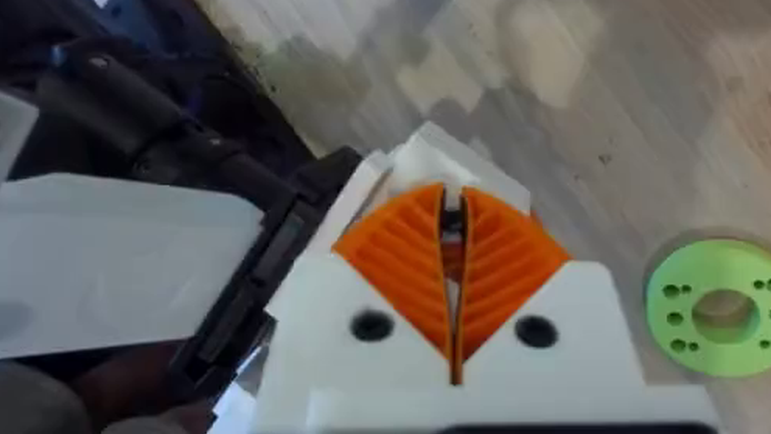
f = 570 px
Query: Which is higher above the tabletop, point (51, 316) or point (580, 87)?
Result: Point (51, 316) is higher.
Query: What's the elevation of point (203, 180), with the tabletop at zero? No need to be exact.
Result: Its height is 19 centimetres.
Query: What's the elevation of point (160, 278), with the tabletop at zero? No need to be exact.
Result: Its height is 23 centimetres.
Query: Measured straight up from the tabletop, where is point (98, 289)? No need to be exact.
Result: It's 24 centimetres up.
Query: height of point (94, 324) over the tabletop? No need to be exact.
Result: Its height is 24 centimetres.
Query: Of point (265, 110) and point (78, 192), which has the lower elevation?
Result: It's point (265, 110).
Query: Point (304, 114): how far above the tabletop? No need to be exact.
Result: Its height is 0 centimetres.
